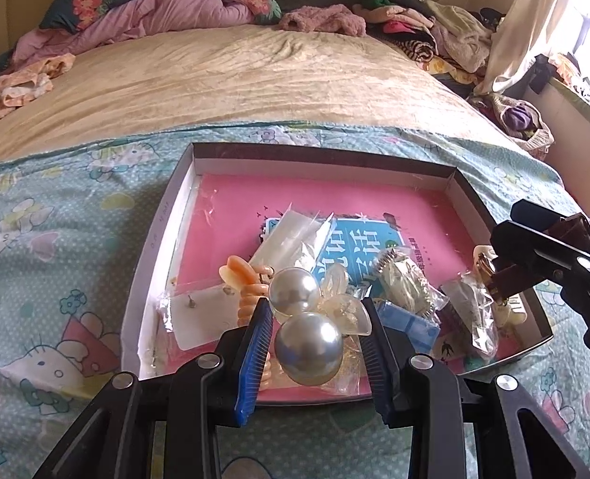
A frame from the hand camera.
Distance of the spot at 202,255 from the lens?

It's roughly 220mm from the lens.

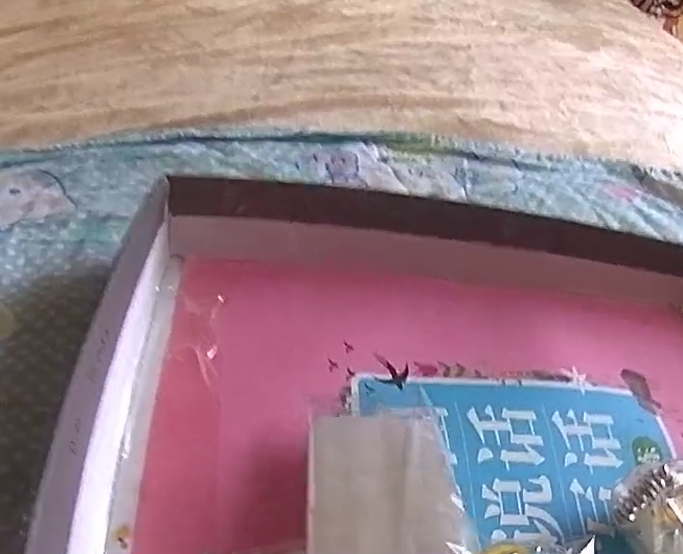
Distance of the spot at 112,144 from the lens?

It's roughly 339mm from the lens.

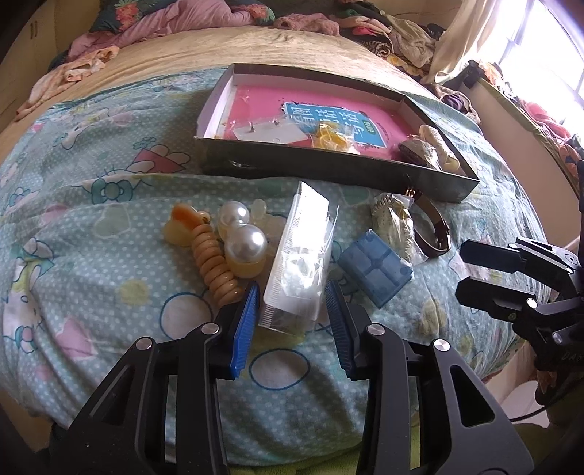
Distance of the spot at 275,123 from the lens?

It's roughly 202mm from the lens.

